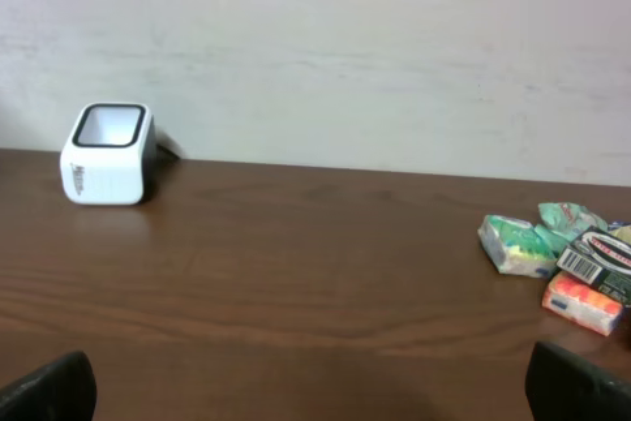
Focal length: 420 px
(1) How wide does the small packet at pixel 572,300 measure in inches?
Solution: 1in.
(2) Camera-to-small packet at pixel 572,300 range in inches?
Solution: 14in.
